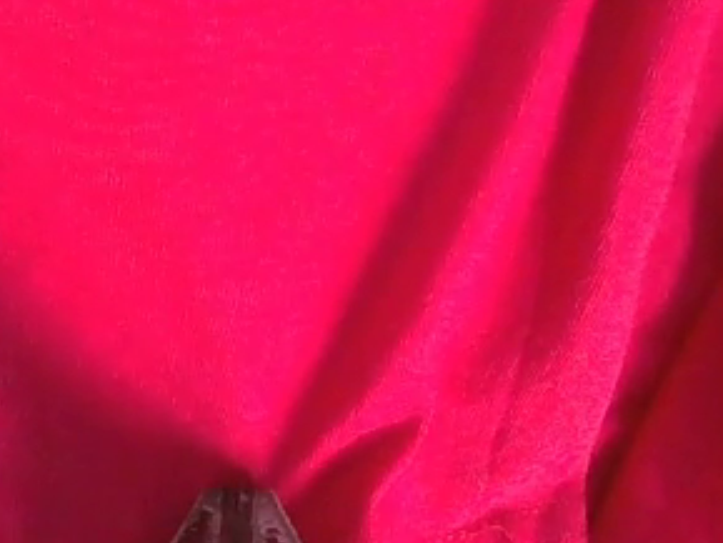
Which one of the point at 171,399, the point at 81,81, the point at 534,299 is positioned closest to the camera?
the point at 81,81

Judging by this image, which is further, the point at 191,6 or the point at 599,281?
the point at 599,281

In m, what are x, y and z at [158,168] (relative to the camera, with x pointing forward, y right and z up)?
(0.115, -0.025, 0.012)

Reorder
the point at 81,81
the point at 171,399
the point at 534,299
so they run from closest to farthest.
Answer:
the point at 81,81
the point at 171,399
the point at 534,299

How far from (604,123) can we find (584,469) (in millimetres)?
57

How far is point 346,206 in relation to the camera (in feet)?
0.428

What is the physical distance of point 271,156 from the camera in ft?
0.402

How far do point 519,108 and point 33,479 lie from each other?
81 mm

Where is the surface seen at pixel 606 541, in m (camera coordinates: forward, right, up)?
(0.169, 0.042, -0.047)

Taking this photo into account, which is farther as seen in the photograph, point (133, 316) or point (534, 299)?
point (534, 299)

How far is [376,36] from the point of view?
0.123 m

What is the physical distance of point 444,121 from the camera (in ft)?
0.433

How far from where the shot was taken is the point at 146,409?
127 millimetres

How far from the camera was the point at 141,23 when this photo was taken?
107 mm

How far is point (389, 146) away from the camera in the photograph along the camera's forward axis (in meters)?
0.130

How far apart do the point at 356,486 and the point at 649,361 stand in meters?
0.055

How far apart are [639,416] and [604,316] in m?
0.030

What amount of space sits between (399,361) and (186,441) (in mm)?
32

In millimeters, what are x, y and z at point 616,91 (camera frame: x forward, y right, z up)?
(137, 33, 24)

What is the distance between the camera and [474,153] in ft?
0.437

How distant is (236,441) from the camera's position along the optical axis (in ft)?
0.443

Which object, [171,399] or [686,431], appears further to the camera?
[686,431]

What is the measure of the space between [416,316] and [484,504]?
0.127 feet
